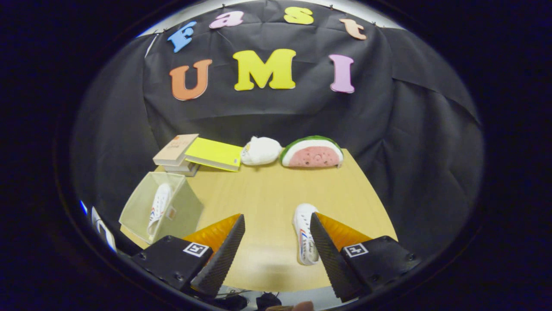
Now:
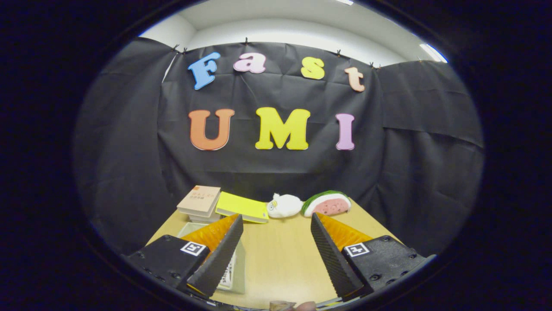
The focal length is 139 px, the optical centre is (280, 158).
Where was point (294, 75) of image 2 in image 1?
[276, 22]
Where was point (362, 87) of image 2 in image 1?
[364, 37]
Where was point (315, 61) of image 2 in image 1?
[301, 10]
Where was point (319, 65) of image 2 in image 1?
[306, 13]
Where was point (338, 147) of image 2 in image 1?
[333, 88]
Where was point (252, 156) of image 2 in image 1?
[233, 98]
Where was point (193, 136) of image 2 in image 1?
[174, 90]
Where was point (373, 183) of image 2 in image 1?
[378, 138]
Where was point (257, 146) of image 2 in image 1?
[236, 87]
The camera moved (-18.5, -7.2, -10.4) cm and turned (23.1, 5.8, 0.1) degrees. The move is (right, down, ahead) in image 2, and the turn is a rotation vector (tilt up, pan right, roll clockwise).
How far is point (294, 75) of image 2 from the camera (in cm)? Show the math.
In image 1: (276, 22)
Lens distortion: too large to triangulate
Depth by eye ~ 83.3 cm
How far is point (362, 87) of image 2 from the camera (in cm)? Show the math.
In image 1: (364, 37)
Lens distortion: too large to triangulate
Depth by eye ~ 89.6 cm
